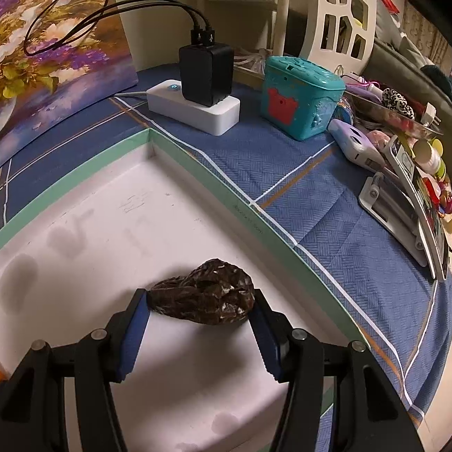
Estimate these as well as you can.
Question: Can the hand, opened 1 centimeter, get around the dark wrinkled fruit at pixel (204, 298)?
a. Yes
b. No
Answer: b

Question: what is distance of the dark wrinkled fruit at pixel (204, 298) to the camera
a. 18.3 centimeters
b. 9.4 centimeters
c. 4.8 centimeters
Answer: b

